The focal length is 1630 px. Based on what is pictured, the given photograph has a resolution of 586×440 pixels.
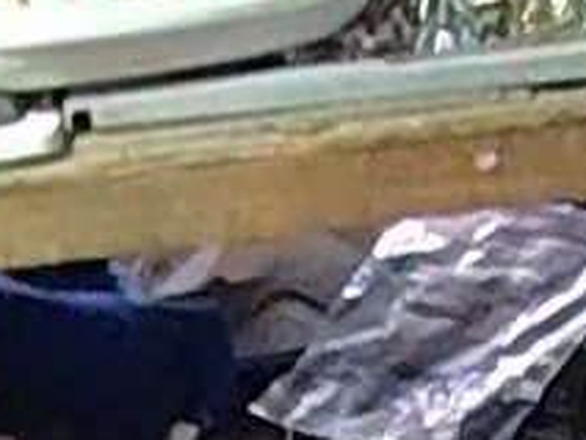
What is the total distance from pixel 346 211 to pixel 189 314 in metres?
0.301

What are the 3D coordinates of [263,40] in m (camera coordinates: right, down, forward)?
(-0.010, -0.059, 0.539)

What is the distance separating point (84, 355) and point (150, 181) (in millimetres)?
333

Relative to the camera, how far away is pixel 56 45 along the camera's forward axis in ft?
1.715

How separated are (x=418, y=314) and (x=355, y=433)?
0.283 ft

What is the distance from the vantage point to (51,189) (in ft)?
1.714

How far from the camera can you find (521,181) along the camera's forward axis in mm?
534

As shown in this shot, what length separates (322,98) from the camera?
534mm

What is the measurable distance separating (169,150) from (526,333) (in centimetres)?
40.4

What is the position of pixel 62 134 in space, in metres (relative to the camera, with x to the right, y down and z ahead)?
(-0.075, -0.028, 0.526)

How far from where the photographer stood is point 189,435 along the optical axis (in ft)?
2.827

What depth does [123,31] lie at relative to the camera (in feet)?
1.731

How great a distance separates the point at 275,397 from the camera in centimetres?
86.3

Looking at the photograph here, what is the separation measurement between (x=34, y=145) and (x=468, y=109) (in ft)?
0.461

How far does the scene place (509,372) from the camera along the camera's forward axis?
84.7cm

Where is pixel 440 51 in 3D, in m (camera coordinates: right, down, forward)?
(0.050, -0.057, 0.553)

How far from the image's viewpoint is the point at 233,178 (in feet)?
1.707

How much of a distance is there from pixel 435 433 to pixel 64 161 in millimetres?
355
